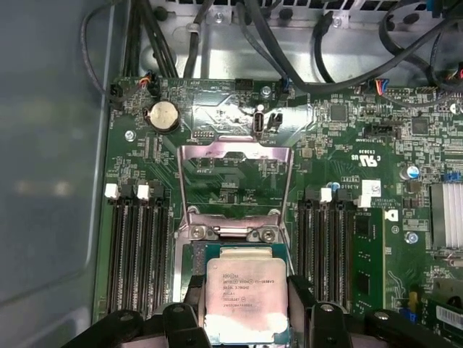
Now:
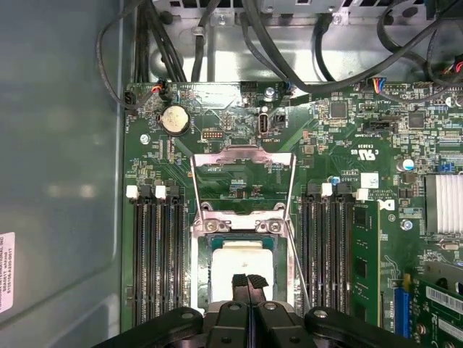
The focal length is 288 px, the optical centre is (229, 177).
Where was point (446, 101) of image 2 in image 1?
[451, 108]
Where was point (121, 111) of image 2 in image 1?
[105, 105]
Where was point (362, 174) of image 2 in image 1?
[364, 181]
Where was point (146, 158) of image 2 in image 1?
[130, 156]
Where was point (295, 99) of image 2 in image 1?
[293, 100]
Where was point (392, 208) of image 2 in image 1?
[395, 219]
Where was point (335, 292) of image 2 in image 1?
hidden
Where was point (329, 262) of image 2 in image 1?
[327, 277]
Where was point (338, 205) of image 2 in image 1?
[338, 213]
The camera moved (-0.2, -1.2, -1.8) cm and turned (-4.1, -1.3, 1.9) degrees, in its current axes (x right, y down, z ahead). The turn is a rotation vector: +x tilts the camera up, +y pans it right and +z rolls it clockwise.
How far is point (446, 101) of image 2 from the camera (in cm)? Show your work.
Match in image 1: (451, 108)
Lens distortion: small
Corrected for the turn = (451, 108) rotated by (4.1, 1.3, -1.9) degrees = (464, 77)
Parallax in y = 77 - 101 = -24 px
Pixels from centre = 77 - 177 = -100 px
Depth = (focal length * move down - pixels from centre * move ahead) / parallax = (288 * (-1.2) - (-100) * (-1.8)) / (-24) = (-345.6 - 180) / (-24) = -525.6 / (-24) = 21.9 cm
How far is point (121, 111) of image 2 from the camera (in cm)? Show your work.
Match in image 1: (105, 105)
Lens distortion: small
Corrected for the turn = (105, 105) rotated by (4.1, 1.3, -1.9) degrees = (108, 88)
Parallax in y = 88 - 111 = -23 px
Pixels from centre = 88 - 177 = -89 px
Depth = (focal length * move down - pixels from centre * move ahead) / parallax = (288 * (-1.2) - (-89) * (-1.8)) / (-23) = (-345.6 - 160.2) / (-23) = -505.8 / (-23) = 22.0 cm
